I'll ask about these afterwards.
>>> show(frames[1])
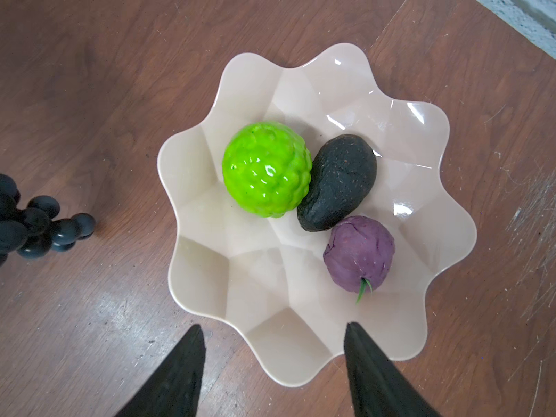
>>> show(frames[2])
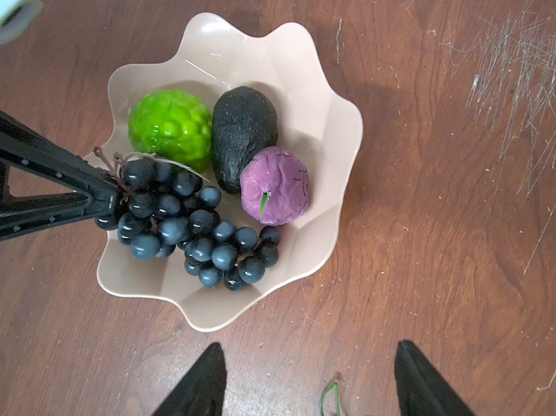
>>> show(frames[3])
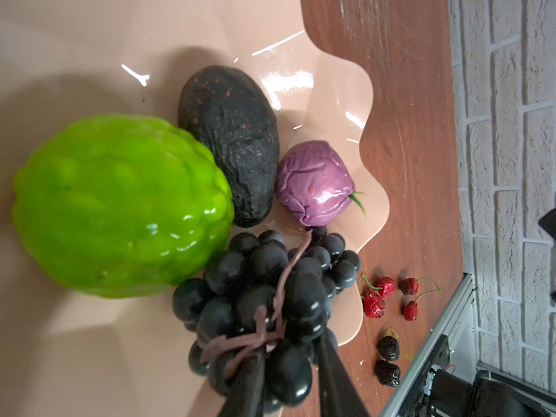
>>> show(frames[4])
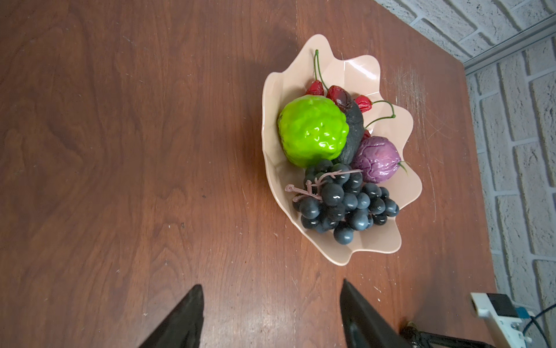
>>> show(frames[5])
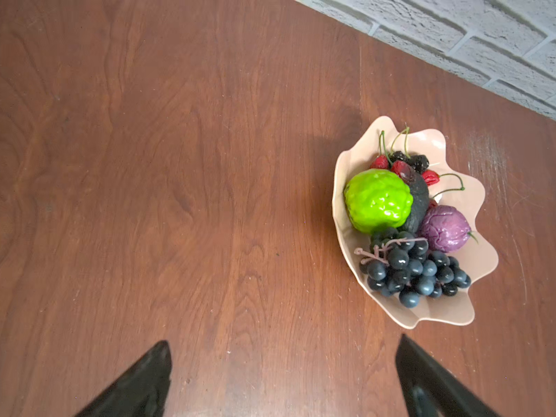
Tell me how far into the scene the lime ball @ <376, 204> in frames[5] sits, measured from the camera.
10.7 in
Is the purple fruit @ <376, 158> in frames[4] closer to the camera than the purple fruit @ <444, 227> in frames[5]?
Yes
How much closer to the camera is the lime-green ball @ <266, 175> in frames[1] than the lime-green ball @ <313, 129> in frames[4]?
1.4 in
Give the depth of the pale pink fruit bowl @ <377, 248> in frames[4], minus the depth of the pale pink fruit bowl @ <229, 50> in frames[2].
-1.6 in
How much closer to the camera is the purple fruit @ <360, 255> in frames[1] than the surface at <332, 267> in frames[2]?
3.2 in
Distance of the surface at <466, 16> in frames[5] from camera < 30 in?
Yes
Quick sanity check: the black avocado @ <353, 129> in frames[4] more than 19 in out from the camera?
No
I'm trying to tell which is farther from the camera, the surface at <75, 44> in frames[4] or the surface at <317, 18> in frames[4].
The surface at <317, 18> in frames[4]
